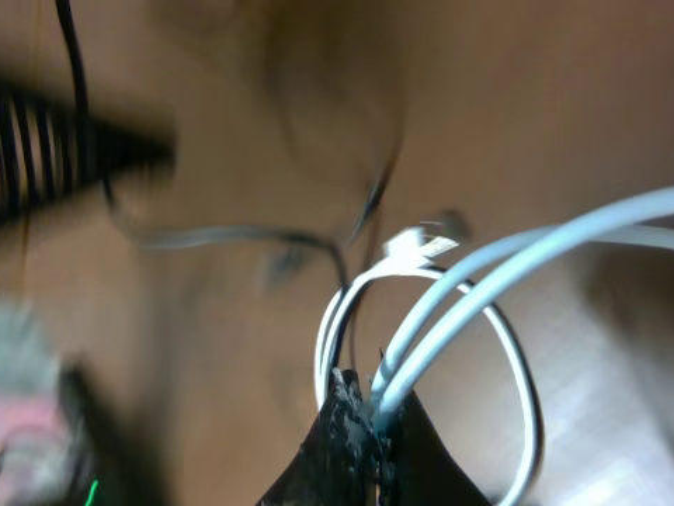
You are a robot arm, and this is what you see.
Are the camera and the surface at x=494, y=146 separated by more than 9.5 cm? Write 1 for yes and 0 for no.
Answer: 1
